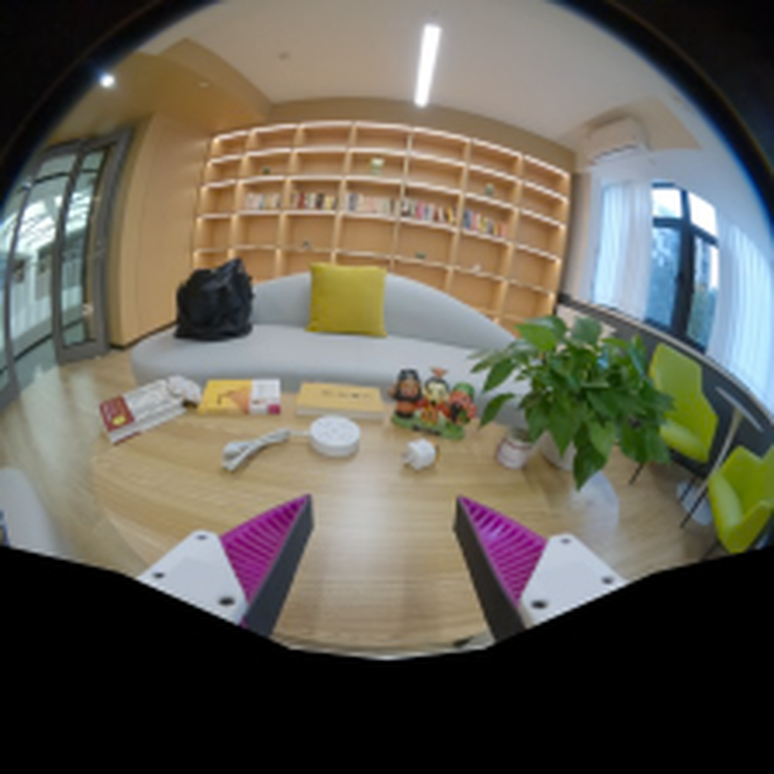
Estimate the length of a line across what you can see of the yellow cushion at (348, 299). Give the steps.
Actual size ~ 35.0 cm
Opposite edges: (314, 298), (383, 302)
Size in the image = sqrt((383 - 314)**2 + (302 - 298)**2) = 69 px
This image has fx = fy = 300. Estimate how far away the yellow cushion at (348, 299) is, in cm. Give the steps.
Depth = focal length * actual size / size in the image = 300 * 35.0 / 69 = 152.2 cm
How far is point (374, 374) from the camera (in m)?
1.105
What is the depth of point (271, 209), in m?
2.495
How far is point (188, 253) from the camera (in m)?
2.389
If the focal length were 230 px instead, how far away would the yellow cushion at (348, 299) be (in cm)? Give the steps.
Depth = focal length * actual size / size in the image = 230 * 35.0 / 69 = 116.7 cm
